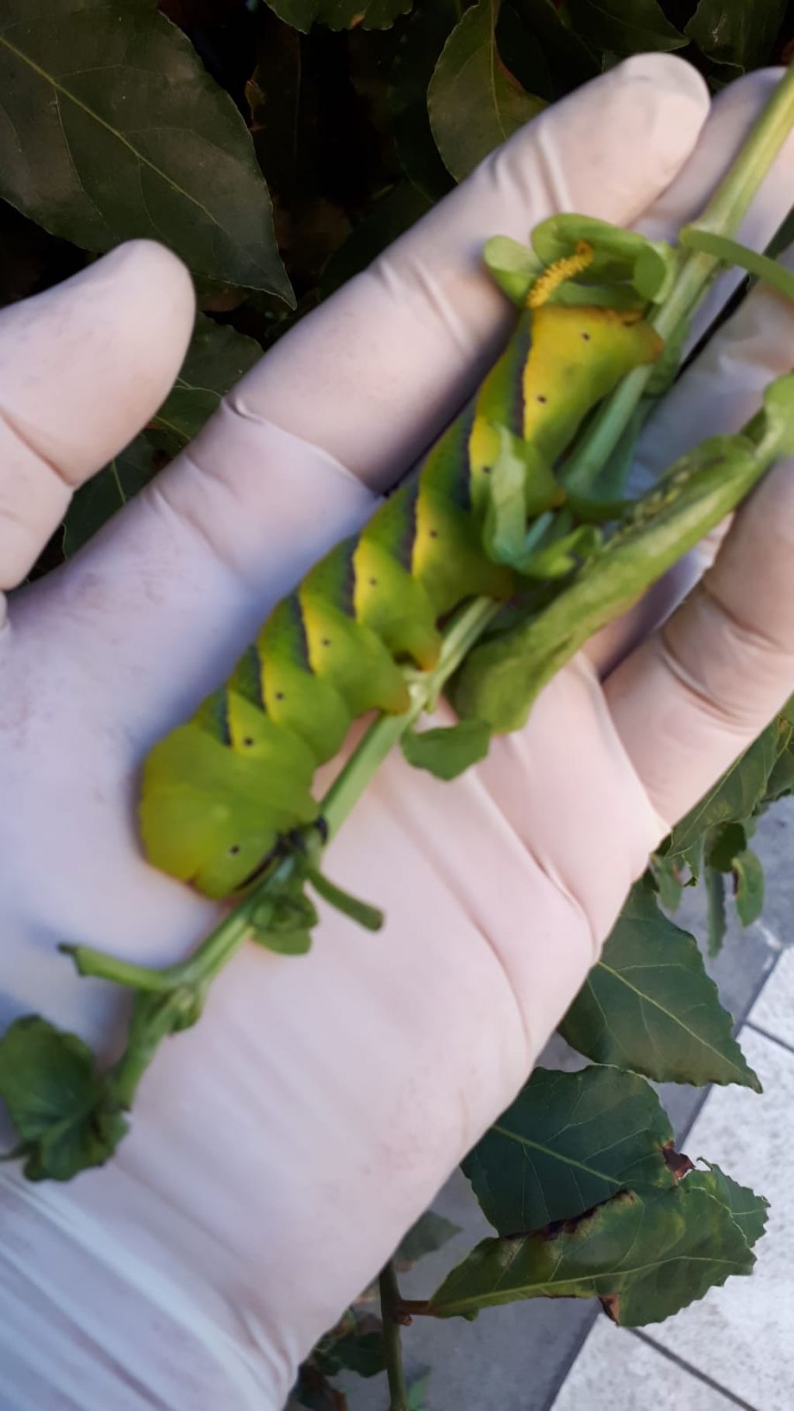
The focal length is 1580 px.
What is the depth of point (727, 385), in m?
0.312
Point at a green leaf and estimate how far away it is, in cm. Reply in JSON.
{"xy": [609, 1257], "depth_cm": 33.8}
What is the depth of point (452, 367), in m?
0.318
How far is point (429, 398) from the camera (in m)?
0.319
